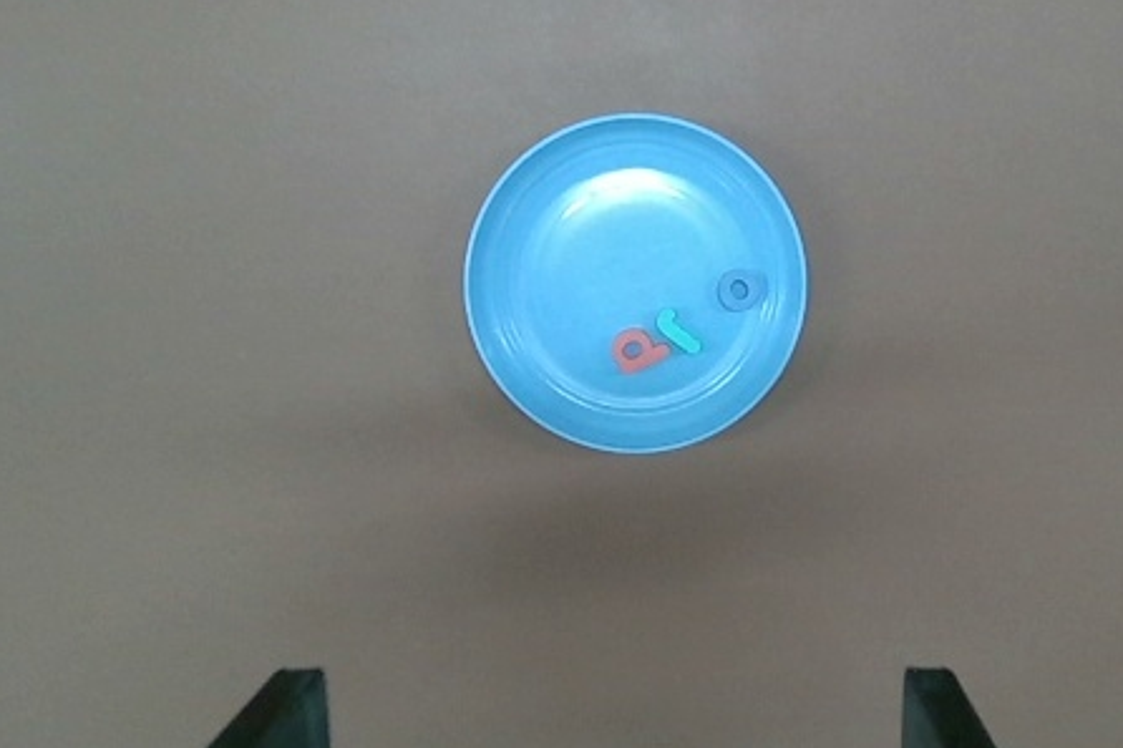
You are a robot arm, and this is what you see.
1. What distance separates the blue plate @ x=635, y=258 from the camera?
I'd say 58.4 centimetres.
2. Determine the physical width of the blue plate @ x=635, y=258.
19.7 centimetres or so.
